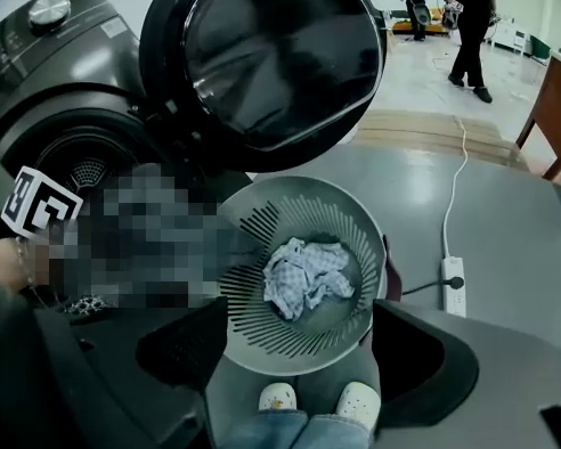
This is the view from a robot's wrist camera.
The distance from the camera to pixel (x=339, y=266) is 47 centimetres.
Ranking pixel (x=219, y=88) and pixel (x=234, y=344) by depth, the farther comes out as pixel (x=234, y=344).
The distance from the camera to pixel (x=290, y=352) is 26 centimetres.
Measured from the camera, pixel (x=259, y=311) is 42 centimetres away.
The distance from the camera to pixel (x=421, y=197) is 45 centimetres.
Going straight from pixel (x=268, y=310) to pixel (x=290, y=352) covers 21 centimetres.
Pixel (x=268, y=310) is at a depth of 46 centimetres.
